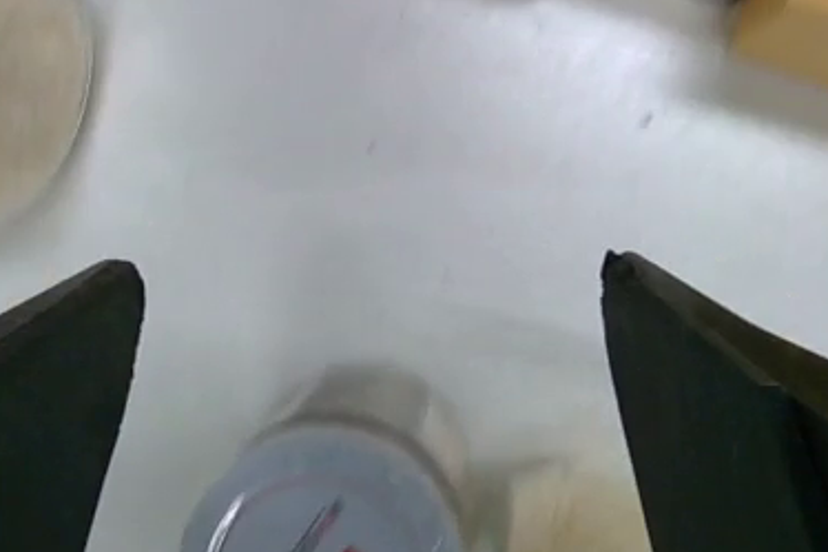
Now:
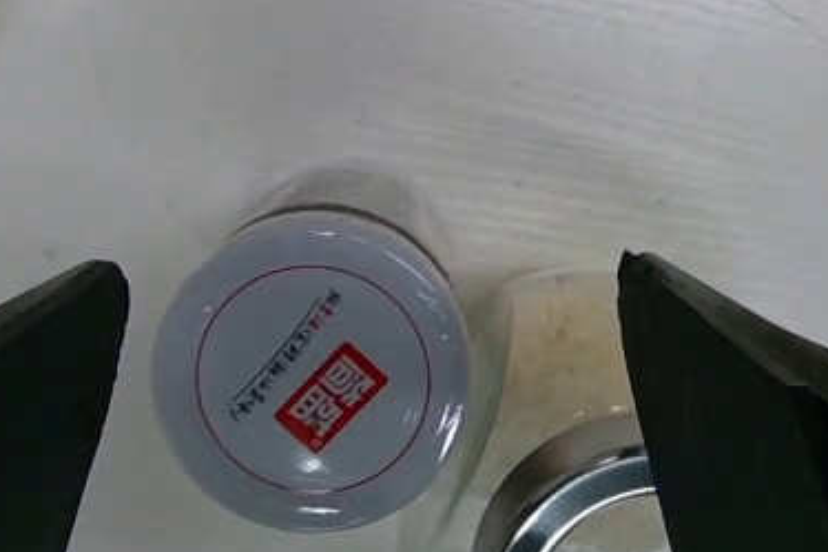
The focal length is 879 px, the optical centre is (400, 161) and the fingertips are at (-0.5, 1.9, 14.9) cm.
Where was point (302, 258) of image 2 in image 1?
[311, 468]
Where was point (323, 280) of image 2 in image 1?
[330, 488]
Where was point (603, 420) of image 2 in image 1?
out of view
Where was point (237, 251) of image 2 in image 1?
[255, 461]
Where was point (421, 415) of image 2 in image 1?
out of view
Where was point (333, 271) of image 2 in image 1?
[333, 486]
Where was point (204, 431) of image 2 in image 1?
out of view
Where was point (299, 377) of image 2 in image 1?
out of view
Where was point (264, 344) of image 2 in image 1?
[276, 550]
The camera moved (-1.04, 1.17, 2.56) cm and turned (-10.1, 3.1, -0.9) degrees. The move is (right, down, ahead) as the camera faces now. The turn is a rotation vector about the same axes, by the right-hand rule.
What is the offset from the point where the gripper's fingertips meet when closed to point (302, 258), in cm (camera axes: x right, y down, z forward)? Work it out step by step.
Match in image 1: (311, 468)
Lens distortion: small
With the camera's turn undone = (311, 468) rotated by (10.1, -3.1, 0.9) degrees = (264, 302)
Parallax in y = 302 - 258 = 44 px
Pixels from centre = 302 - 161 = 141 px
Depth = (focal length * move down - pixels from centre * move ahead) / parallax = (879 * 1.17 - 141 * 2.56) / 44 = (1028.43 - 360.96) / 44 = 667.47 / 44 = 15.2 cm
Right of the camera = (x - centre x) * depth / focal length = (302 - 400) * 15.2 / 879 = -1.7 cm
Down from the camera = (y - centre y) * depth / focal length = (258 - 161) * 15.2 / 879 = 1.7 cm
From the fingertips = (right, down, depth) - fingertips = (-1.7, 1.7, 15.2) - (-0.5, 1.9, 14.9) = (-1.2, -0.2, 0.3) cm
If I closed now, would that point be between the fingertips? yes
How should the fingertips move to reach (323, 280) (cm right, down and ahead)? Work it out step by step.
Match in image 1: (330, 488)
Lens distortion: small
With the camera's turn undone = (330, 488) rotated by (10.1, -3.1, 0.9) degrees = (283, 321)
Parallax in y = 321 - 280 = 41 px
Pixels from centre = 321 - 161 = 160 px
Depth = (focal length * move down - pixels from centre * move ahead) / parallax = (879 * 1.17 - 160 * 2.56) / 41 = (1028.43 - 409.6) / 41 = 618.83 / 41 = 15.1 cm
Right of the camera = (x - centre x) * depth / focal length = (323 - 400) * 15.1 / 879 = -1.3 cm
Down from the camera = (y - centre y) * depth / focal length = (280 - 161) * 15.1 / 879 = 2.0 cm
From the fingertips = (right, down, depth) - fingertips = (-1.3, 2.0, 15.1) - (-0.5, 1.9, 14.9) = (-0.8, 0.1, 0.2) cm
If I closed now, would that point be between the fingertips? yes
